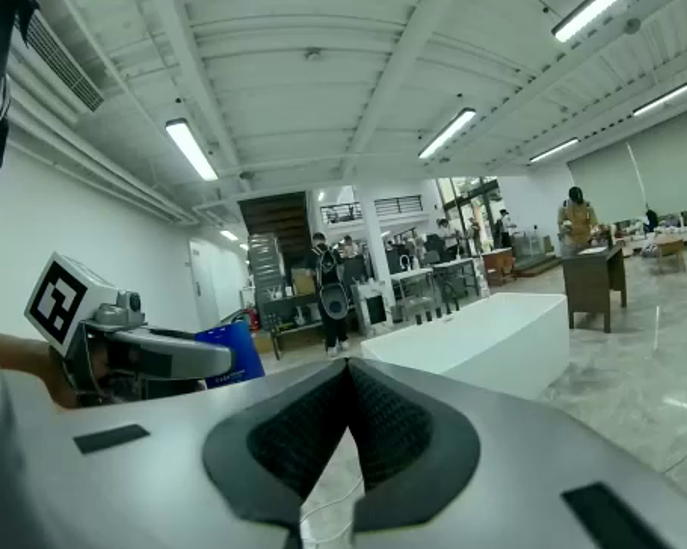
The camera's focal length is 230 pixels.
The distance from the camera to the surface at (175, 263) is 384 cm.
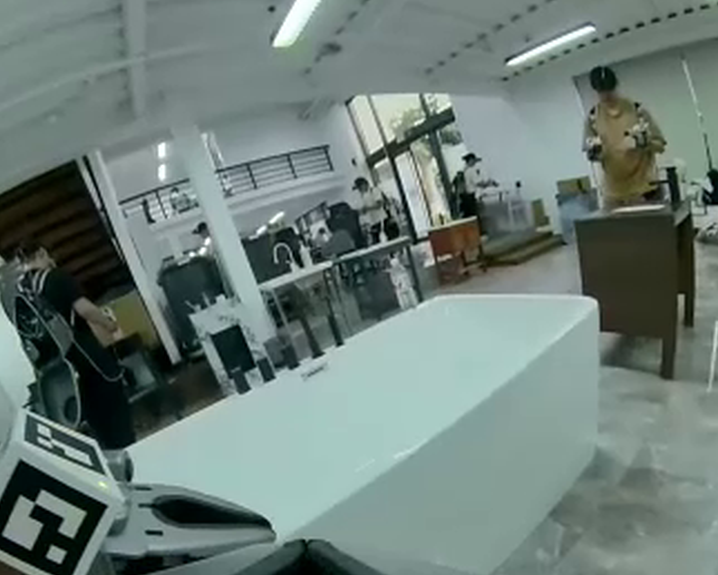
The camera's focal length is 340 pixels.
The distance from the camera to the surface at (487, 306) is 126 cm.
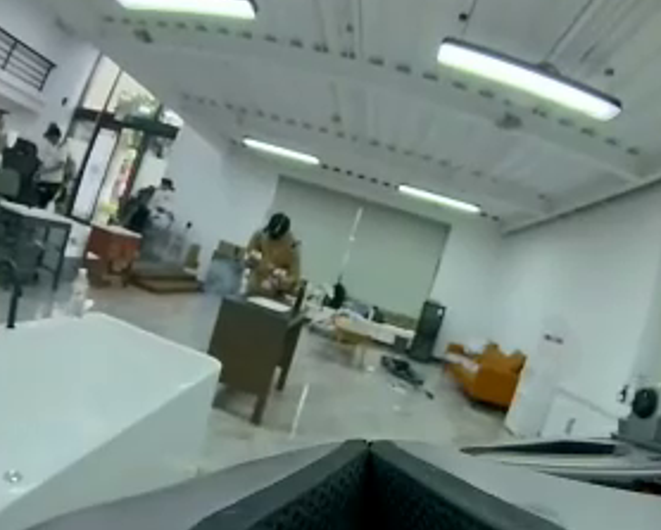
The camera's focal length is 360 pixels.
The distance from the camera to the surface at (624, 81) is 181 cm.
